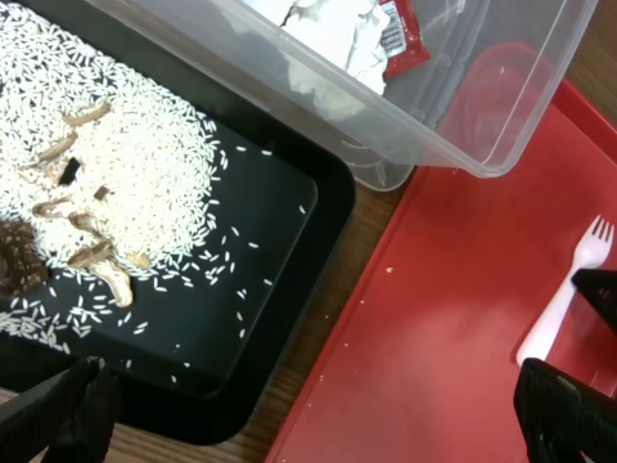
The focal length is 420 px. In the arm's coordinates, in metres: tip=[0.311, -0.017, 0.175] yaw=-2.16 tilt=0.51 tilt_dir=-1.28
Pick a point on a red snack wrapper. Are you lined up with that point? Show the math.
Red snack wrapper: pixel (406, 50)
Going straight down, the gripper lands at: (219, 265)
Offset right in the picture ≈ 0.126 m
Offset up in the picture ≈ 0.147 m
Picture right, in the arm's axes = (cos(yaw), sin(yaw)) = (cos(-2.16), sin(-2.16)) = (-0.556, -0.831)
Picture up, in the arm's axes = (-sin(yaw), cos(yaw)) = (0.831, -0.556)
Move = offset right × picture right + offset up × picture up = 0.126 × (-0.556, -0.831) + 0.147 × (0.831, -0.556) = (0.052, -0.186) m
Target = tip + move = (0.311, -0.017) + (0.052, -0.186) = (0.363, -0.203) m
Length of the move = √(0.052² + (-0.186)²) = 0.193 m
Lined up (within 0.02 m)? 0.193 ≥ 0.02, so no
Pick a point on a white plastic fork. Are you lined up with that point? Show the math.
White plastic fork: pixel (594, 245)
Going straight down, the gripper lands at: (219, 265)
Offset right in the picture ≈ 0.335 m
Offset up in the picture ≈ 0.005 m
Picture right, in the arm's axes = (cos(yaw), sin(yaw)) = (cos(-2.16), sin(-2.16)) = (-0.556, -0.831)
Picture up, in the arm's axes = (-sin(yaw), cos(yaw)) = (0.831, -0.556)
Move = offset right × picture right + offset up × picture up = 0.335 × (-0.556, -0.831) + 0.005 × (0.831, -0.556) = (-0.182, -0.281) m
Target = tip + move = (0.311, -0.017) + (-0.182, -0.281) = (0.129, -0.298) m
Length of the move = √((-0.182)² + (-0.281)²) = 0.335 m
Lined up (within 0.02 m)? 0.335 ≥ 0.02, so no
